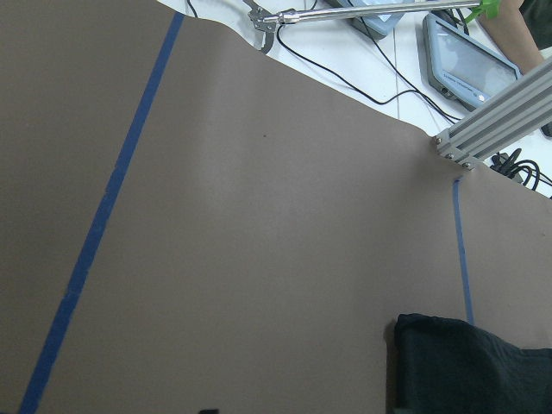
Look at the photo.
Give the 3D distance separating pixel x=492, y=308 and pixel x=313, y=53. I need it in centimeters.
Around 48.3 cm.
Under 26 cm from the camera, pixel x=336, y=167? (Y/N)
N.
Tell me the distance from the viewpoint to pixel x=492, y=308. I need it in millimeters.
Around 477 mm.
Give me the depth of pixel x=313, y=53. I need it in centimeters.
Around 69.2 cm.
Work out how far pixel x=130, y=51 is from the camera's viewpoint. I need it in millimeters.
Around 385 mm.
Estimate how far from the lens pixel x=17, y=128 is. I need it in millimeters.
Around 308 mm.
